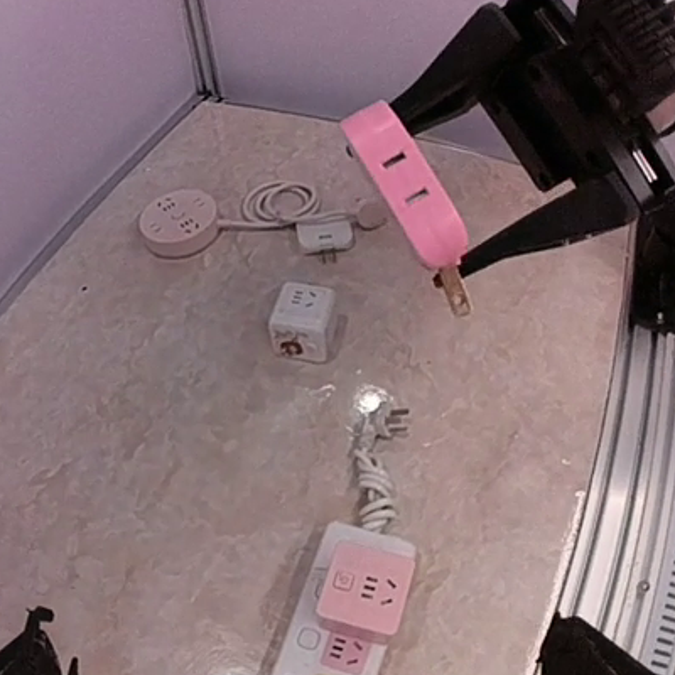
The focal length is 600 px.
Query: In pixel coordinates with the origin at the top-left and y increasing downward, which has the larger y value: the white cube socket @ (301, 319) or the pink plug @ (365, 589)?
Result: The pink plug
Query: Considering only the white cube socket and the pink plug, is the white cube socket in the background or the foreground?
Result: The background
